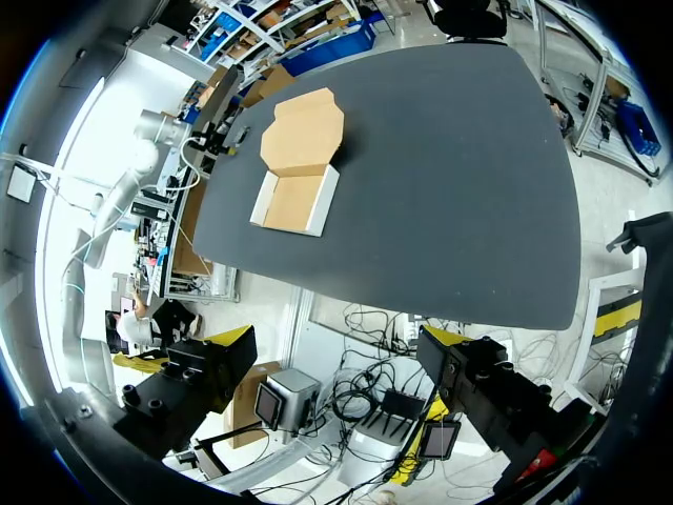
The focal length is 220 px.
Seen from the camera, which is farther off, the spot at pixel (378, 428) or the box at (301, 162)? the spot at pixel (378, 428)
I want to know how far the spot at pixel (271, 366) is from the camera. 52 inches
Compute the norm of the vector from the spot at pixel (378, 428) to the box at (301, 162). 41 inches
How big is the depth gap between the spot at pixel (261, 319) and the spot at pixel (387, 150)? 46 inches
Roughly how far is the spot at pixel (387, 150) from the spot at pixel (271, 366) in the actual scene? 57 inches
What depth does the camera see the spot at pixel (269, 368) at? 50 inches
